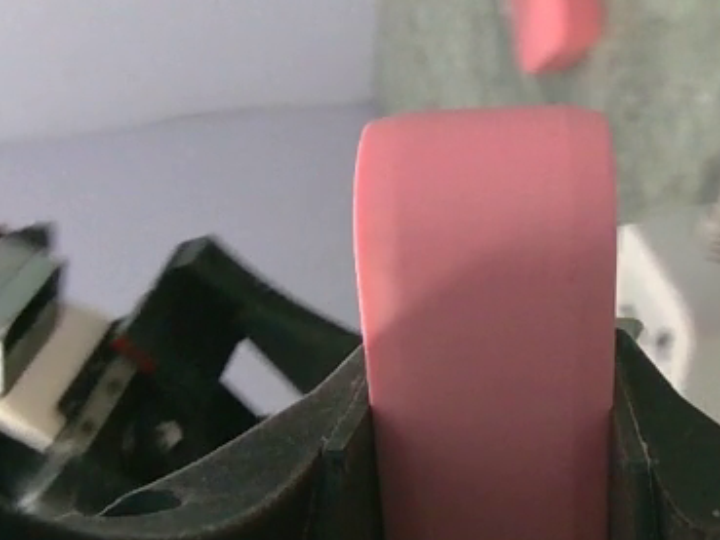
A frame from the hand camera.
Query: How far does point column 221, row 367 lie from the point of view of this shot?
Result: approx. 40 cm
Query: Depth estimate for point column 190, row 371, please.
Result: approx. 38 cm
Query: Can you measure point column 182, row 482 to point column 719, row 6?
Result: approx. 20 cm
Query: Pick the farther one: point column 719, row 6 or point column 447, row 394.
Result: point column 719, row 6
Query: depth from camera for point column 182, row 482
Result: approx. 9 cm
